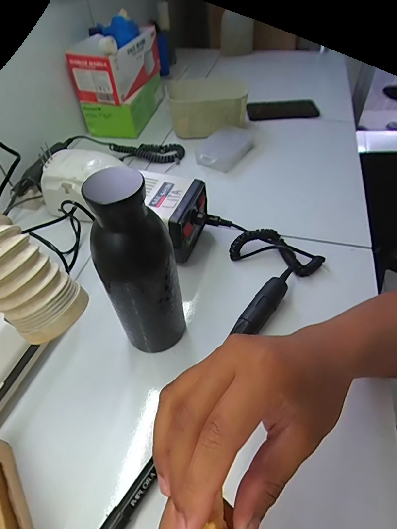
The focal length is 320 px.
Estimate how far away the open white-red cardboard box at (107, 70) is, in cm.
68.1
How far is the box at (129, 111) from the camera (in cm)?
75.1
